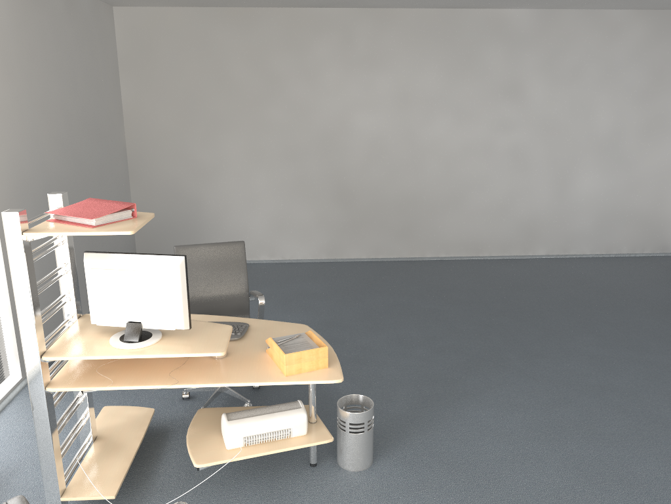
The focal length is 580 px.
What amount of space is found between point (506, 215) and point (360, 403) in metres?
4.66

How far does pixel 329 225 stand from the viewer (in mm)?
7262

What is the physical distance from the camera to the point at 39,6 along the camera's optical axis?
183 inches

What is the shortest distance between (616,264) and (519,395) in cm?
390

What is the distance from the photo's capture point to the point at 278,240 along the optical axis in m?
7.28

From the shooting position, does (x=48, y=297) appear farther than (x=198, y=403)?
Yes

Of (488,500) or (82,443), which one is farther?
(82,443)

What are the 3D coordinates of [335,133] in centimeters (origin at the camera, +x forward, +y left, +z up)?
(697, 0, 142)

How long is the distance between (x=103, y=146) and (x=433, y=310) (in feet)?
12.5

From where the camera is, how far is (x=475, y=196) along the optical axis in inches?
286

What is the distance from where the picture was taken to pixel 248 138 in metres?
6.93

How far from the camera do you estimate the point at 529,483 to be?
10.4 feet

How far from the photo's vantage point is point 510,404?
13.0 ft

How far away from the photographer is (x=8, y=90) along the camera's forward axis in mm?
4121

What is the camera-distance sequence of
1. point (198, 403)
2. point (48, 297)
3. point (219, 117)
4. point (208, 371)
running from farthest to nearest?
point (219, 117), point (48, 297), point (198, 403), point (208, 371)

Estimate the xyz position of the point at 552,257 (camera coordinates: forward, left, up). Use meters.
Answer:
(7.51, -2.81, -0.07)

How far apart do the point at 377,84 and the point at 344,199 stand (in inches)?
55.8

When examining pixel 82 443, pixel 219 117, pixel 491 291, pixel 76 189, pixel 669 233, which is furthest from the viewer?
pixel 669 233

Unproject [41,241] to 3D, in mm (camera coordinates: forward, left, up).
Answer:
(4608, 2330, 81)

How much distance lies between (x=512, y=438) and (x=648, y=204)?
5129 millimetres

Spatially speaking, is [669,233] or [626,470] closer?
[626,470]

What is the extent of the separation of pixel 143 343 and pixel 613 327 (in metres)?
4.25

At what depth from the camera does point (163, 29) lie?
6.56 metres
